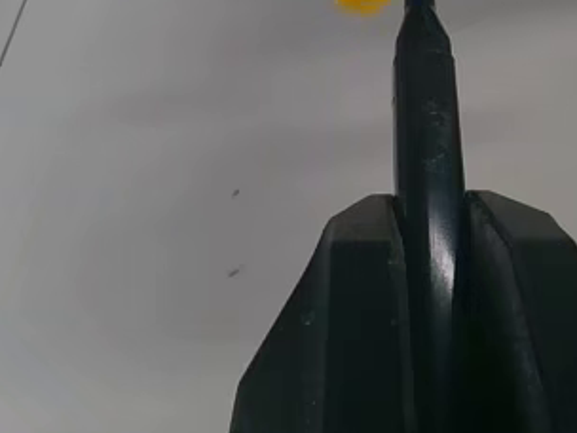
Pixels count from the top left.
Between point column 502, row 376 and point column 255, row 416, how far is it in cm? A rough figure will do. Leave out the unit.
2

how far is point column 35, row 40 from point column 363, row 293 in real life
Use cm. A rough figure will do. Leave out the unit.
25

Q: distance between point column 433, row 122 and point column 61, row 282 in cm? A rough figure will do. Leave out the unit.
15

Can you tell me whether point column 61, row 282 or point column 35, row 40 is closer to the camera?
point column 61, row 282

Estimate the camera's range to point column 462, row 414. Use cm. A rough figure will do. Leave out the unit.
7

Point column 363, row 293 or point column 433, row 122: which one is nearer the camera?
point column 363, row 293

Depth of point column 255, row 416 from the viewer in cm? A rough figure will do. Leave out the unit.
7

Tell me the distance from the viewpoint to point column 502, row 376. Use cm. A rough figure will do. Leave out the unit.
7

